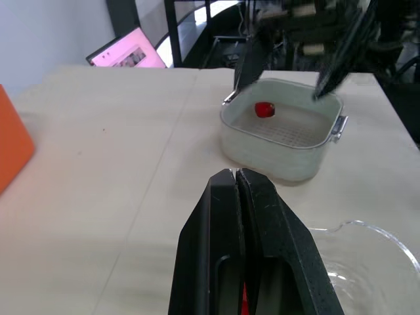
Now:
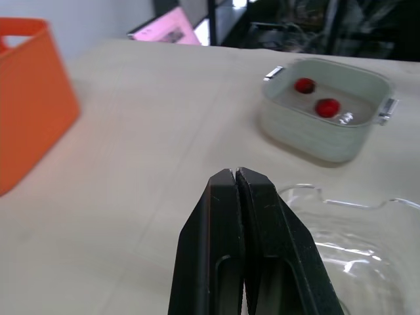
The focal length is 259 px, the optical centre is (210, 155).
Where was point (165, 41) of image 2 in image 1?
[126, 63]
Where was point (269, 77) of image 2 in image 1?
[226, 101]
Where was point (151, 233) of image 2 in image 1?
[115, 279]
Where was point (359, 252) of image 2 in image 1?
hidden
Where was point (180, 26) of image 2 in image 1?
[141, 46]
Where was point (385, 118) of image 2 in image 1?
[337, 136]
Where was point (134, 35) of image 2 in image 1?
[92, 60]
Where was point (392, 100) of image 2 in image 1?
[342, 117]
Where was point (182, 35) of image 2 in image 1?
[144, 55]
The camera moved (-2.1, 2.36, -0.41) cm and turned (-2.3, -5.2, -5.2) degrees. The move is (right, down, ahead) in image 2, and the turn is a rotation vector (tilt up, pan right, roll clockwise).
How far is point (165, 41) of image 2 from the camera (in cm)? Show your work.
In image 1: (126, 63)
Lens distortion: small
Corrected for the turn = (126, 63) rotated by (2.3, 5.2, 5.2) degrees = (159, 47)
Shift in x = 159 - 165 = -6 px, too small to triangulate
Depth by eye ≈ 91.5 cm
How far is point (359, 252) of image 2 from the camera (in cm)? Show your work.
In image 1: hidden, so can't triangulate
Depth by eye ≈ 26.1 cm
